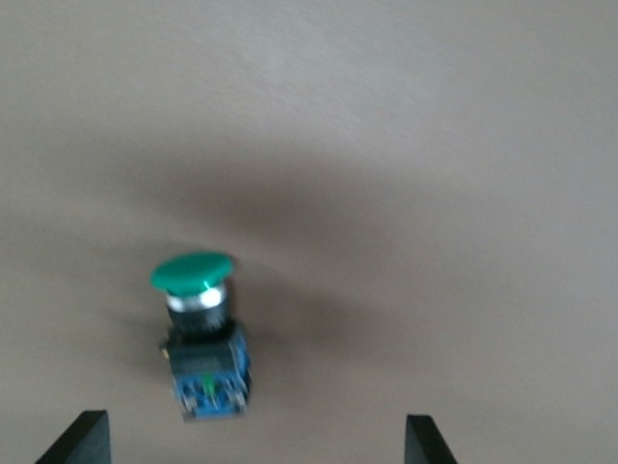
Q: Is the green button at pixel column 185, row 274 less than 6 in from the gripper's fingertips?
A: yes
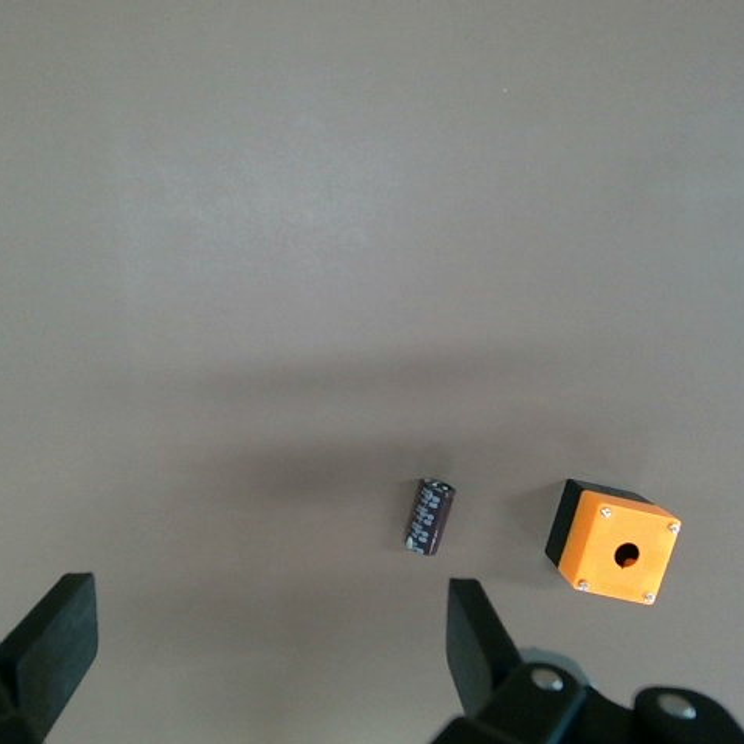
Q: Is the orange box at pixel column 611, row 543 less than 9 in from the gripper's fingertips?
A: no
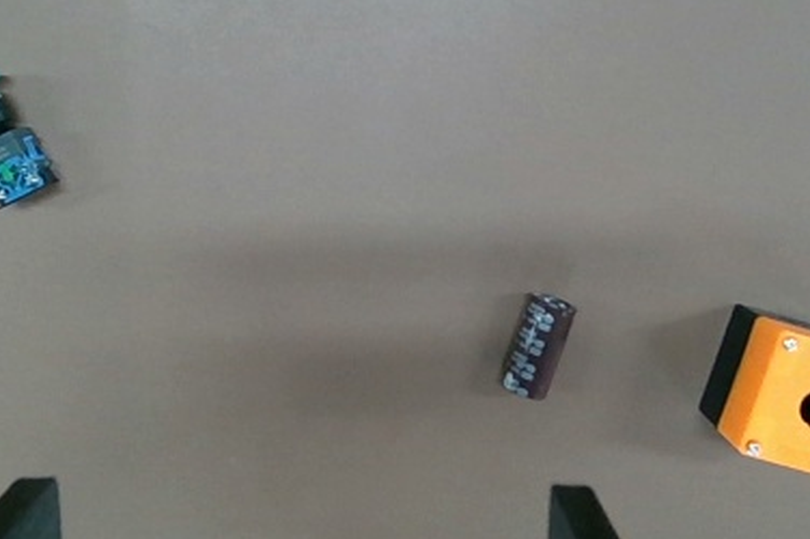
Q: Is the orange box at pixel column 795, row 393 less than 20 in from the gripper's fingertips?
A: yes
